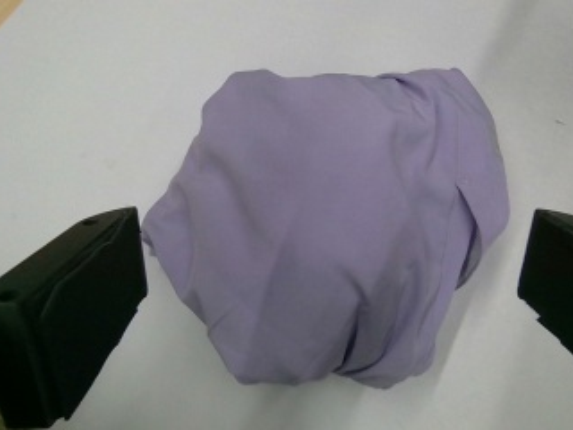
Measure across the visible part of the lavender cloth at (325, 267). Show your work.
Real size ≈ 12.2 cm
Edge pixels: (325, 76), (325, 375)
Size in the image = 375 - 76 = 299 px
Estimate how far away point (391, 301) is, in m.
0.148
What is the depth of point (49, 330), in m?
0.061
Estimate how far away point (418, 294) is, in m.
0.153
